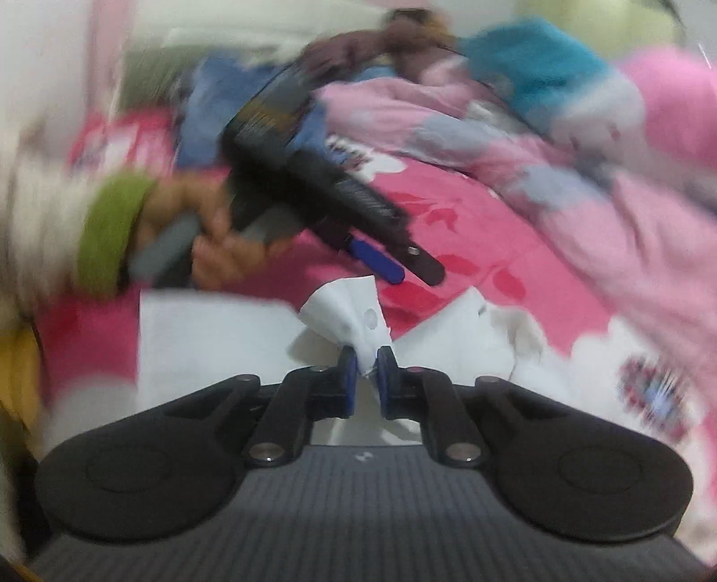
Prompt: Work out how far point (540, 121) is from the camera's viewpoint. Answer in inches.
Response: Roughly 22.5 inches

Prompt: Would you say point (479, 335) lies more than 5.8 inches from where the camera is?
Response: Yes

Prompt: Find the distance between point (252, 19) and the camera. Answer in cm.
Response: Roughly 81.1 centimetres

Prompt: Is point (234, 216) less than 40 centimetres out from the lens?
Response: Yes

